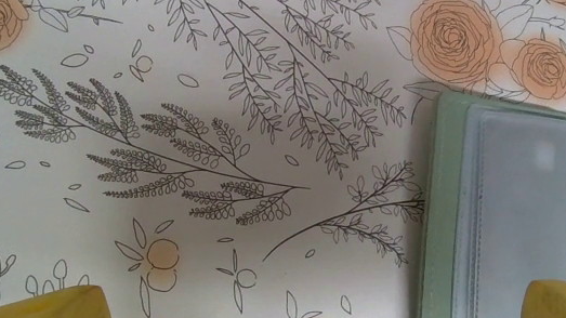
[INFO] measured depth of the card holder at <521, 212>: 0.158 m
[INFO] lateral move to align with the card holder at <521, 212>: right by 0.078 m
